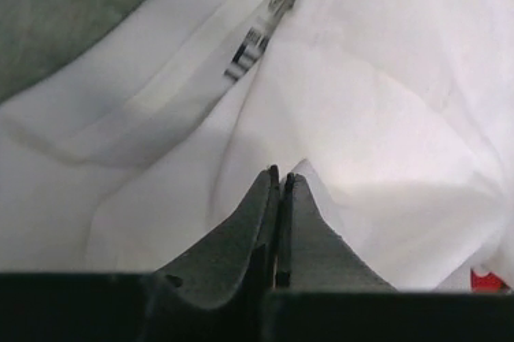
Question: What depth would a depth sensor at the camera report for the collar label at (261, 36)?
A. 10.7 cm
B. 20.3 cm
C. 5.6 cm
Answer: B. 20.3 cm

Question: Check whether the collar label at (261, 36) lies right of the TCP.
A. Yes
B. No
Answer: B. No

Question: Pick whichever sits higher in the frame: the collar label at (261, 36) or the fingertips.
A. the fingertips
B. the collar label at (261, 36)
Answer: B. the collar label at (261, 36)

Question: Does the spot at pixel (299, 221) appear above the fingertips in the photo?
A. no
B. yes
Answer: A. no

